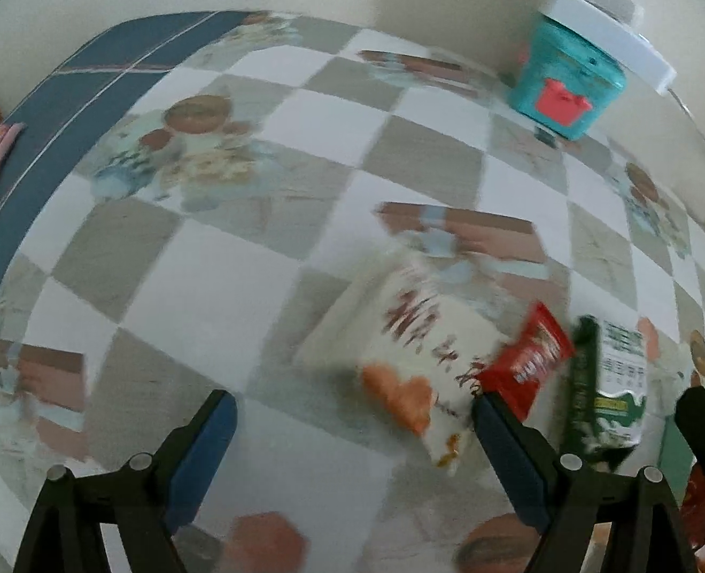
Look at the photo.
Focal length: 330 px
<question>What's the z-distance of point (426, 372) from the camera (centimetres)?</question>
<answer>I'd estimate 11.1 cm.</answer>
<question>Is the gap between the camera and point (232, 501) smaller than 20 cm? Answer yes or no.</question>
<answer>yes</answer>
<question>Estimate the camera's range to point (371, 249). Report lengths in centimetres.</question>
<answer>Estimated at 14.9 cm.</answer>
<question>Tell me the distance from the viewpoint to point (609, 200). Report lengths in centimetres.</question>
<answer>Somewhere near 19.6 cm.</answer>
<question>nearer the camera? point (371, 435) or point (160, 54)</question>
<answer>The closer one is point (371, 435).</answer>
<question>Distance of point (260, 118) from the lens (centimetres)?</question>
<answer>It's 17.8 cm away.</answer>
